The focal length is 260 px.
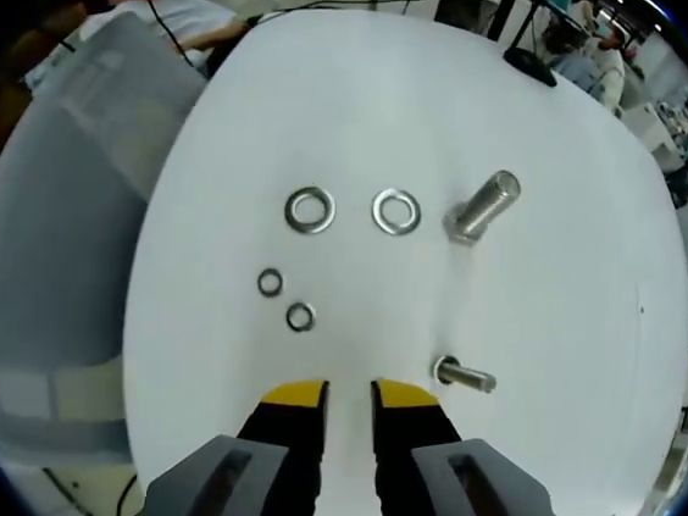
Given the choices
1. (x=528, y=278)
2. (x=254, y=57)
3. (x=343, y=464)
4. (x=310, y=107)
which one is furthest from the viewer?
(x=254, y=57)

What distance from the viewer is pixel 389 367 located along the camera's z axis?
150 mm

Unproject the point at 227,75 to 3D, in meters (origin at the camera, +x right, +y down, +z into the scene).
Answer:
(-0.136, -0.219, 0.228)

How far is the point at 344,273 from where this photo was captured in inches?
6.52

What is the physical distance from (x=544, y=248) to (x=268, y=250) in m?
0.23

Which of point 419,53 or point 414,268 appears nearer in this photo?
point 414,268

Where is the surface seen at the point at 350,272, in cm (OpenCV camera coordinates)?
(0.4, 0.9, 16.6)

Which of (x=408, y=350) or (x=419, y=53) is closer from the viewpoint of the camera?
(x=408, y=350)

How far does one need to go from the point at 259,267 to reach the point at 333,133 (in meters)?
0.12

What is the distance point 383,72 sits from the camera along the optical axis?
0.23 meters

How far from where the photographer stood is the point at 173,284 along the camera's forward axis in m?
0.16

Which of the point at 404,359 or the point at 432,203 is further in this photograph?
the point at 432,203

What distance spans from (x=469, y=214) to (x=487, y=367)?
0.11 m

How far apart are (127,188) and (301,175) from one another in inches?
7.22

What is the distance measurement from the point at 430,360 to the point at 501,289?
7.6 cm

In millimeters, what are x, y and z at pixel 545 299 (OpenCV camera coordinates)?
(166, 32, 164)

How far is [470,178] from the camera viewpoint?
0.622ft

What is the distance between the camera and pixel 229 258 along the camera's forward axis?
0.548ft

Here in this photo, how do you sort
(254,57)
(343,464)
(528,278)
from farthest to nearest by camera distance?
(254,57), (528,278), (343,464)

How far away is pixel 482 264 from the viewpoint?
0.557 feet

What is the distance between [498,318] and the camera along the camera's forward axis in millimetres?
159

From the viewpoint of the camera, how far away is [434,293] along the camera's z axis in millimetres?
163

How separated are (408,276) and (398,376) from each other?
0.07m
